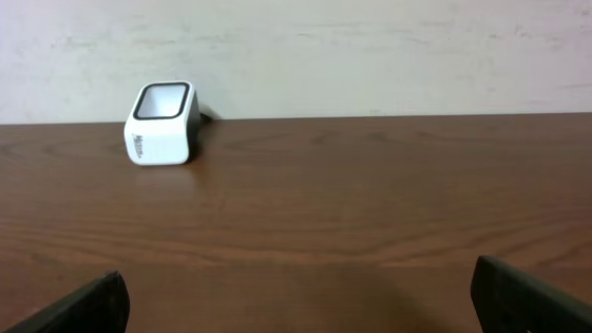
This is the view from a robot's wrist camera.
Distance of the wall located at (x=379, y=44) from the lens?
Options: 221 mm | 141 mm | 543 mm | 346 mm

543 mm

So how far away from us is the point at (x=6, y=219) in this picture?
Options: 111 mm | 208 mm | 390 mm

390 mm

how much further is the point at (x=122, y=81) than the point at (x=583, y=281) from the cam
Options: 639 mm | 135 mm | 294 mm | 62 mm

294 mm

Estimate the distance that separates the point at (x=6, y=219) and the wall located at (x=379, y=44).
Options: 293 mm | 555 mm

555 mm

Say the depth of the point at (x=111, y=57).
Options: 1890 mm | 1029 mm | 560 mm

560 mm

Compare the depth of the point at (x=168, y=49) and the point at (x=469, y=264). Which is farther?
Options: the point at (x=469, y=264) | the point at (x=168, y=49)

the point at (x=168, y=49)

